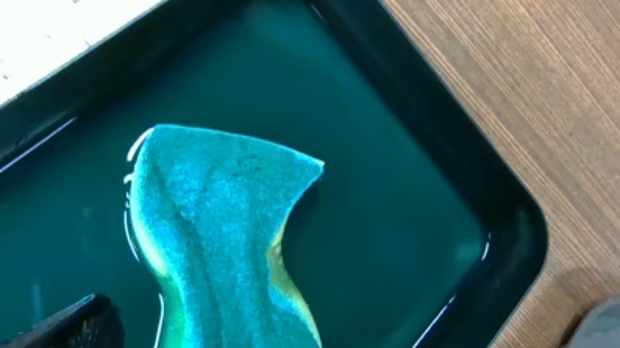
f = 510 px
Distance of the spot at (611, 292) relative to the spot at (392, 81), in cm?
Around 18.8cm, point to point.
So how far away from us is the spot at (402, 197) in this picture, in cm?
Roughly 24.6cm from the viewpoint.
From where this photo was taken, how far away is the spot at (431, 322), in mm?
The depth is 243mm.
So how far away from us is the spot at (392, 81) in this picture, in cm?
Approximately 23.3cm.
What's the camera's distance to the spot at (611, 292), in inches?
Depth: 11.2in.
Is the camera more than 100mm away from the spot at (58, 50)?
yes
